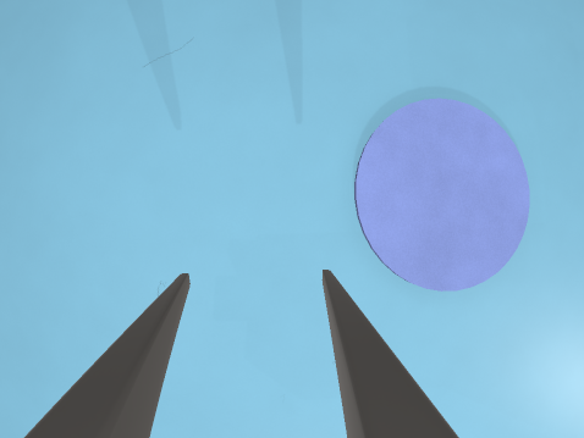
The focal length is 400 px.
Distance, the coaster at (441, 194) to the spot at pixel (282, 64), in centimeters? 9.7
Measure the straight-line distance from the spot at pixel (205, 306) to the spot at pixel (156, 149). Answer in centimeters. 7.6
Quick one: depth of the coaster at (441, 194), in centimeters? 17.6
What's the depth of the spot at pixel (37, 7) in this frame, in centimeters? 17.9
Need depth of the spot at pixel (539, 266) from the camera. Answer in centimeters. 18.1
